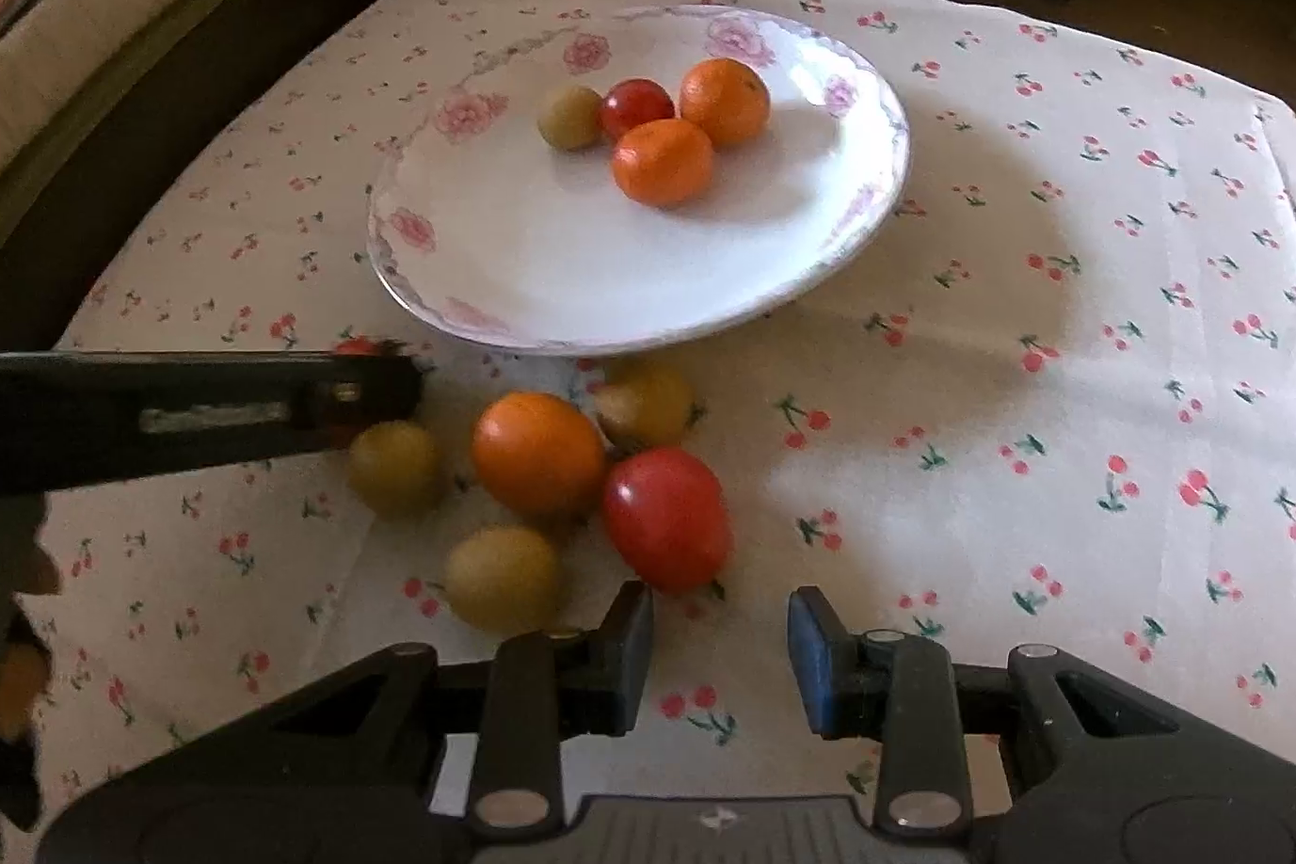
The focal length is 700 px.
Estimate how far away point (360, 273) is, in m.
0.242
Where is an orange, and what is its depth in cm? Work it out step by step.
Location: (540, 457)
Opposite edges: (538, 392), (538, 518)
Size in the image = 518 - 392 = 126 px
True size ≈ 3.2 cm
Depth = focal length × true size / size in the image = 700 × 3.2 / 126 = 17.8 cm
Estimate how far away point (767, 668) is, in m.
0.167
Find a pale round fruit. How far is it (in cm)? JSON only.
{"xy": [504, 576], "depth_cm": 16.2}
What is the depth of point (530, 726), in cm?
7.2
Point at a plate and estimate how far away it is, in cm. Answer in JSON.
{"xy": [514, 245], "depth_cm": 23.2}
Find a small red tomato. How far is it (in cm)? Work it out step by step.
Location: (665, 504)
Opposite edges: (644, 452), (690, 588)
Size in the image = √((690 - 644)² + (588 - 452)²) = 144 px
True size ≈ 3.5 cm
Depth = focal length × true size / size in the image = 700 × 3.5 / 144 = 17.0 cm
